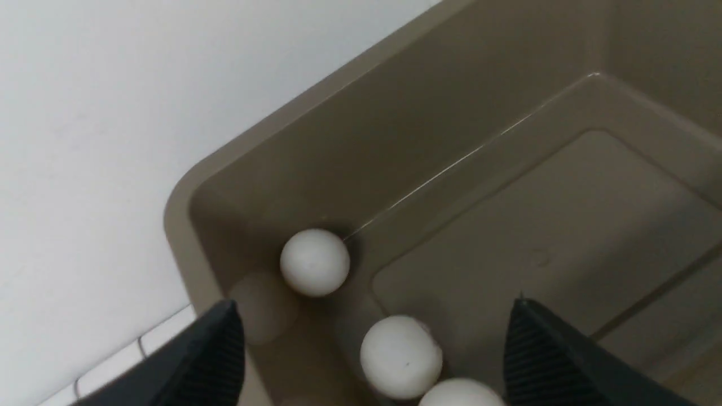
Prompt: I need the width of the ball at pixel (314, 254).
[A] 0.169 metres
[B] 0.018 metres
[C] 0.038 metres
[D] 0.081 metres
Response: C

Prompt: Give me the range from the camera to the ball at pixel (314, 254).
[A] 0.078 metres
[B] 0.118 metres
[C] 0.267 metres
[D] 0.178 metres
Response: C

